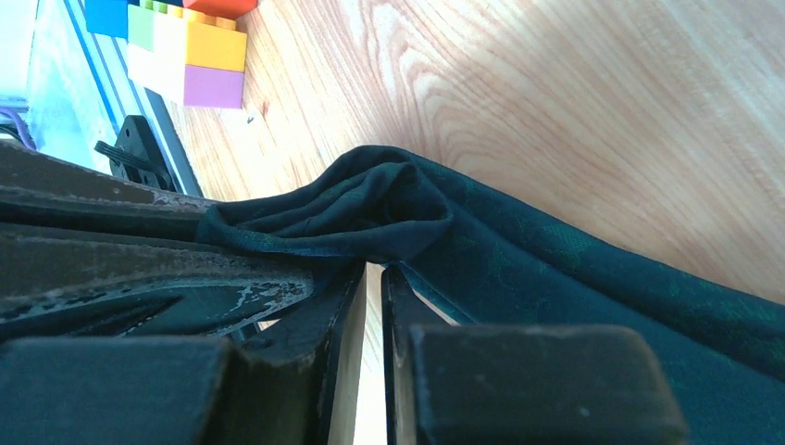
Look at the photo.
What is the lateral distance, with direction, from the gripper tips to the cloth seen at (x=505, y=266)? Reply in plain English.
4.3 cm to the right to line up with the cloth seen at (x=505, y=266).

